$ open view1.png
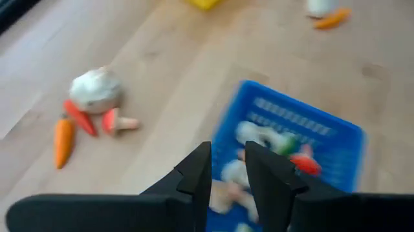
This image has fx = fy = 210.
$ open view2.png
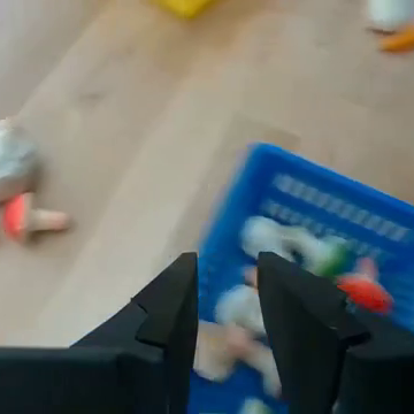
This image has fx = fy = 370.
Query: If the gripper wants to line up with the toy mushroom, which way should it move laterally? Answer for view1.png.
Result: left
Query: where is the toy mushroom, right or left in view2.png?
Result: left
